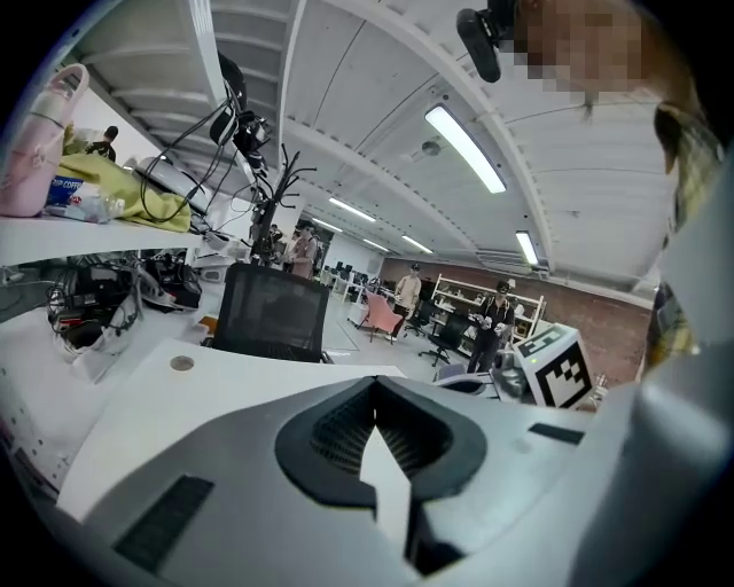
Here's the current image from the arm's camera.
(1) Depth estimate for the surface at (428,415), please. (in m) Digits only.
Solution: 0.06
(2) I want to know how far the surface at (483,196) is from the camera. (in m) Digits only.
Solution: 2.26
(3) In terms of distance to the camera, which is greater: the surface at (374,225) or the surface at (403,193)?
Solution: surface at (374,225)
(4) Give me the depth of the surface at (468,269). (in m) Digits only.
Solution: 4.57
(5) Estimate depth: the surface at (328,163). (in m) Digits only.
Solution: 2.82
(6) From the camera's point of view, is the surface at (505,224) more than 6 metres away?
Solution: No
